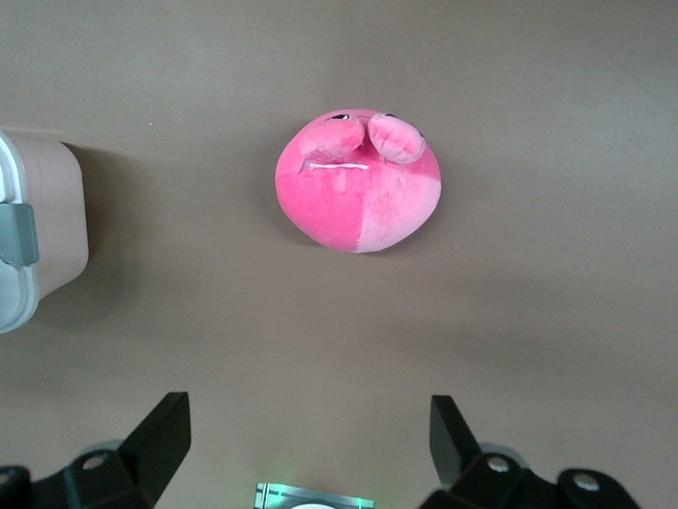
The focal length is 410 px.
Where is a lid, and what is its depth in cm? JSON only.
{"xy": [19, 292], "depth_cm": 43.0}
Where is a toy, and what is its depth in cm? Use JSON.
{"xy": [358, 172], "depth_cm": 40.3}
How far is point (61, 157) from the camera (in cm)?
50.5
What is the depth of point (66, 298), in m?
0.60
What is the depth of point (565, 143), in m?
0.52
